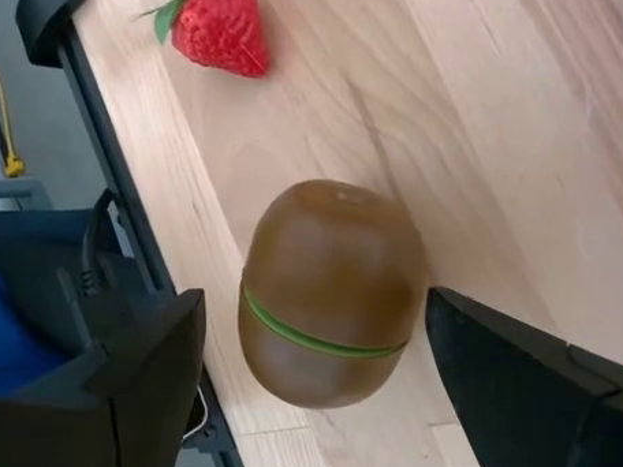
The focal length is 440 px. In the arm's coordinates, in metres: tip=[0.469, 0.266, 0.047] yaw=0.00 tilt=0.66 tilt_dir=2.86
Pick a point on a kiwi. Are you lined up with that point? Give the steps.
Kiwi: at (332, 291)
Where the gripper would land if lowered straight down: (314, 306)
Gap right in the image ≈ 0.003 m
Gap up in the image ≈ 0.004 m
Image right, in the arm's axes = (cos(yaw), sin(yaw)) = (cos(0.00), sin(0.00)) = (1.000, 0.000)
Image up, in the arm's axes = (-sin(yaw), cos(yaw)) = (0.000, 1.000)
Move = gap right * image right + gap up * image up = 0.003 * (1.000, 0.000) + 0.004 * (0.000, 1.000) = (0.003, 0.004) m
Target = tip + move = (0.469, 0.266) + (0.003, 0.004) = (0.472, 0.270) m
Length of the move = sqrt(0.003^2 + 0.004^2) = 0.005 m
Lined up (within 0.02 m)? 0.005 < 0.02, so yes
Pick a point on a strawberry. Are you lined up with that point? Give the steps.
Strawberry: at (220, 23)
Where the gripper would land if lowered straight down: (314, 306)
Gap right in the image ≈ -0.049 m
Gap up in the image ≈ 0.077 m
Image right, in the arm's axes = (cos(yaw), sin(yaw)) = (cos(0.00), sin(0.00)) = (1.000, 0.000)
Image up, in the arm's axes = (-sin(yaw), cos(yaw)) = (0.000, 1.000)
Move = gap right * image right + gap up * image up = -0.049 * (1.000, 0.000) + 0.077 * (0.000, 1.000) = (-0.049, 0.077) m
Target = tip + move = (0.469, 0.266) + (-0.049, 0.077) = (0.420, 0.343) m
Length of the move = sqrt((-0.049)^2 + 0.077^2) = 0.091 m
Lined up (within 0.02 m)? 0.091 >= 0.02, so no
